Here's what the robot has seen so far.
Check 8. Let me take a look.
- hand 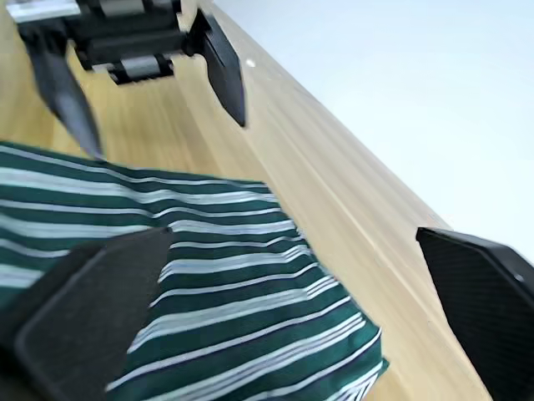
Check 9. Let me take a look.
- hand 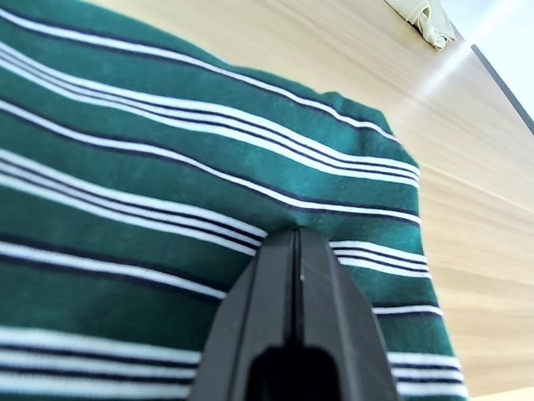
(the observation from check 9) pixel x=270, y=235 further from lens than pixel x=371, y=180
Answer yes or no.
no
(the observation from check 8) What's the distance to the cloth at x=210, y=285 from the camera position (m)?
It's roughly 0.188 meters from the lens.
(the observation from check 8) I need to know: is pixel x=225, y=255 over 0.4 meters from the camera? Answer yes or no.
no
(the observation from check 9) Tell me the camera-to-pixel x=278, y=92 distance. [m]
It's roughly 0.119 meters from the lens.
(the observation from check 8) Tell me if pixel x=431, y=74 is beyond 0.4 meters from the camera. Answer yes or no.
yes
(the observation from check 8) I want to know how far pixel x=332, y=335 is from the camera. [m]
Depth: 0.215 meters.
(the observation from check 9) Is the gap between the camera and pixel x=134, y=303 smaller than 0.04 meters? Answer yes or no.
no
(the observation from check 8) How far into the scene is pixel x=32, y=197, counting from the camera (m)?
0.163 meters from the camera.
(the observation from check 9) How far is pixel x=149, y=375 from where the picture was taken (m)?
Approximately 0.063 meters.
